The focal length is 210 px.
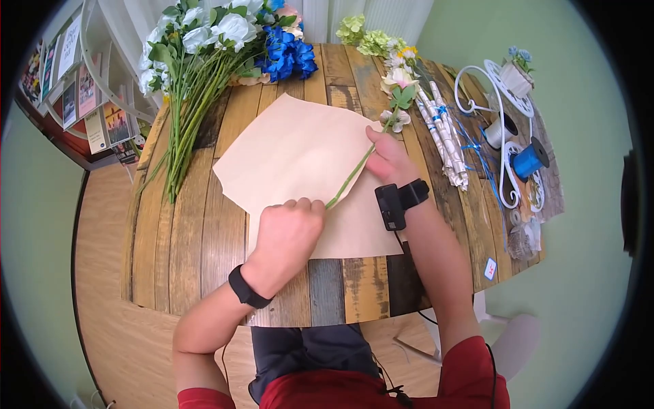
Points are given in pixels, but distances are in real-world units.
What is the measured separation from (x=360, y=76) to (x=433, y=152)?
295mm

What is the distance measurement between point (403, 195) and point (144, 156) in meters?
0.587

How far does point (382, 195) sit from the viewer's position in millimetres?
292

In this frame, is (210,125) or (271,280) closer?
(271,280)

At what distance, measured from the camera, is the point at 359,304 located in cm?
32.1

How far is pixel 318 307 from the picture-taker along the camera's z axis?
0.317 metres

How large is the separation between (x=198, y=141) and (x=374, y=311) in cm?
50.3

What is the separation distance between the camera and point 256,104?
450mm

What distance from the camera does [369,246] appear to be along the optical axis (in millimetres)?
353

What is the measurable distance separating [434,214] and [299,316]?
0.271 m

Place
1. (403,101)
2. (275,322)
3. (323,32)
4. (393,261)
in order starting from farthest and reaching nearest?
(323,32) > (403,101) > (393,261) > (275,322)

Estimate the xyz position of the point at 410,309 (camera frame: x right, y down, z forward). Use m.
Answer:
(0.169, 0.194, 0.318)

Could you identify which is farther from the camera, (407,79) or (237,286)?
(407,79)

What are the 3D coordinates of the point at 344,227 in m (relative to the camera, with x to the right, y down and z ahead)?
(0.047, 0.044, 0.366)

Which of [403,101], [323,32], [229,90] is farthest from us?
[323,32]

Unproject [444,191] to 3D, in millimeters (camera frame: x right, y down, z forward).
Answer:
(279, -25, 400)

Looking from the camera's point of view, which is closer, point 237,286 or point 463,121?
point 237,286

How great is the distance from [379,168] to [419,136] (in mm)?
213

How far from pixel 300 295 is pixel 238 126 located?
36.9 cm

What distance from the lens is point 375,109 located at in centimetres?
46.4

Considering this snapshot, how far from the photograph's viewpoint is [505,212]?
39.2 cm

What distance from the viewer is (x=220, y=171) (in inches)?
15.17

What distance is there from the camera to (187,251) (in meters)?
0.331
